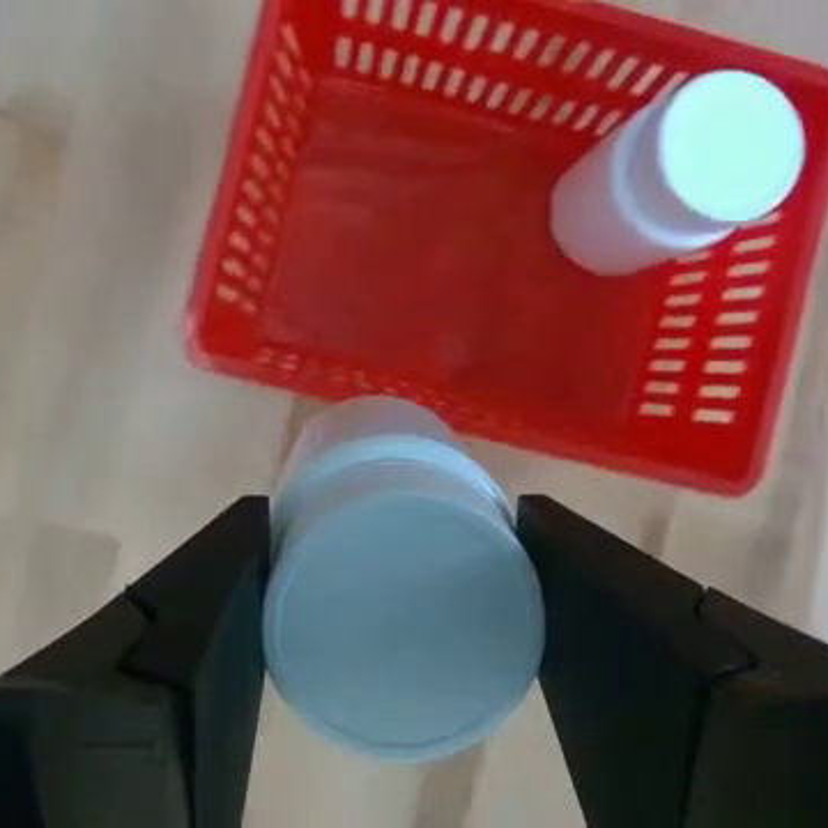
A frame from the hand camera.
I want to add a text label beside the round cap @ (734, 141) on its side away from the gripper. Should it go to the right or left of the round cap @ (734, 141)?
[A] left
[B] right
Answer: [B] right
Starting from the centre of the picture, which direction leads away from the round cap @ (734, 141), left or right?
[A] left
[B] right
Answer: [A] left
